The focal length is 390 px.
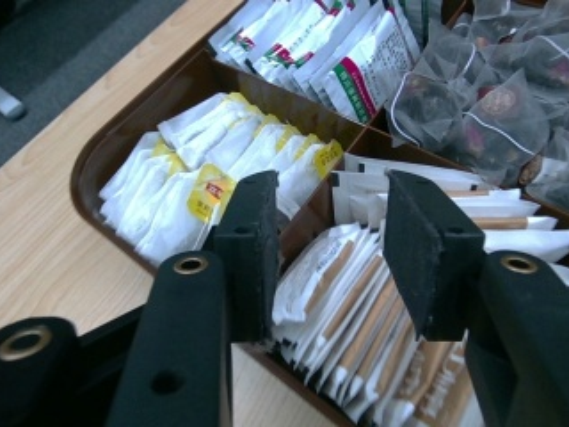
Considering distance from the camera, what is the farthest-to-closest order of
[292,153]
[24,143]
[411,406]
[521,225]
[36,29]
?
1. [36,29]
2. [24,143]
3. [292,153]
4. [521,225]
5. [411,406]

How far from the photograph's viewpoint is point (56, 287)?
256mm

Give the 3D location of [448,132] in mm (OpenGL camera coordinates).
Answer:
(79, 39, -179)

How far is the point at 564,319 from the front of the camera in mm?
57

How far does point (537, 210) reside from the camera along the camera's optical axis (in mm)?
164

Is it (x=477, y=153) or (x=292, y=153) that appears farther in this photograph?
(x=292, y=153)

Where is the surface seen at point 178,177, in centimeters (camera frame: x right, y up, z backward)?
(-6.2, 2.2, -23.3)

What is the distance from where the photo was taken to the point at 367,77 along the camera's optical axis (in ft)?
0.709

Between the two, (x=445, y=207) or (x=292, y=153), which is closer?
(x=445, y=207)

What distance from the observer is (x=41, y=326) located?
0.207ft

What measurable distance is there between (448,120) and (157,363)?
17.2cm

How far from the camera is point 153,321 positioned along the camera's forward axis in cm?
6.2

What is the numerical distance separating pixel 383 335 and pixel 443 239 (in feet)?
0.296

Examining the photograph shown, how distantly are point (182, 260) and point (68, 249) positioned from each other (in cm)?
23.0

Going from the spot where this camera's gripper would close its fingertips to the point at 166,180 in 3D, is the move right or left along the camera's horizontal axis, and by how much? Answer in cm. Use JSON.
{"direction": "left", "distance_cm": 8.2}

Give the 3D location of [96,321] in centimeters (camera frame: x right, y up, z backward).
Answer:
(-11.3, -6.5, -23.9)

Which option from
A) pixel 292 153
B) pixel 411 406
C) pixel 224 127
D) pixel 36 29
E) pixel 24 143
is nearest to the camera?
pixel 411 406

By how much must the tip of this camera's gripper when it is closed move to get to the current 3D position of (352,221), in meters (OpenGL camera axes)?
(0.027, -0.009, -0.106)

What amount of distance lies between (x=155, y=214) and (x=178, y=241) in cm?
3.2

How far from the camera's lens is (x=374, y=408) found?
0.142 m

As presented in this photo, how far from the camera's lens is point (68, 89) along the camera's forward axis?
1.478 m

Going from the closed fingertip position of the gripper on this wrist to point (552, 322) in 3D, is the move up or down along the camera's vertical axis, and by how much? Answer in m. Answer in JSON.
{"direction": "down", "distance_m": 0.022}

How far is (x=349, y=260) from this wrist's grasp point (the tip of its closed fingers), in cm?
7.5

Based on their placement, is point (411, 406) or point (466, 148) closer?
point (411, 406)

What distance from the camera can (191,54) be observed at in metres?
0.250

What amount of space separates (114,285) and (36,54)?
1.791 meters
